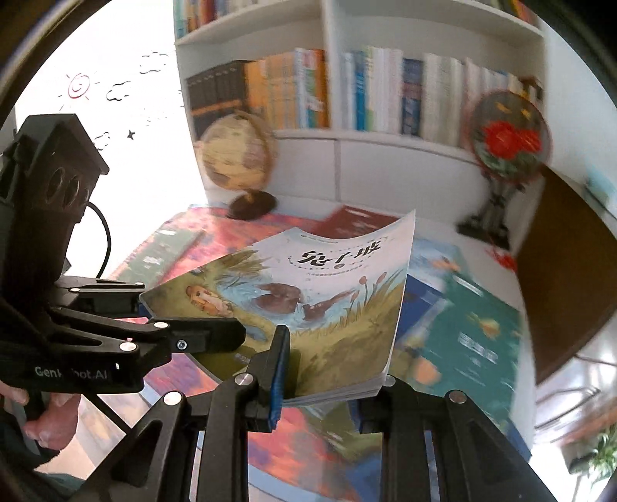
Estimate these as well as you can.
Input: I need to know which is nearer the camera, the point at (230, 367) or the point at (332, 417).
Output: point at (230, 367)
Input: Roughly how far is the point at (436, 168) from the point at (475, 327) in the actual scene, in cm?
Output: 36.0
Input: Looking at this photo, what's the depth of the point at (132, 215), in cm?
Output: 70.0
Input: Identify the one closer to the camera: the point at (344, 187) or the point at (475, 327).
Output: point at (475, 327)
Input: How much distance separates the camera from the point at (193, 216), in cm?
Output: 59.6
Input: Tell me how far into the scene the point at (436, 168) sits, measured from the camera. (in cm)
Output: 44.6
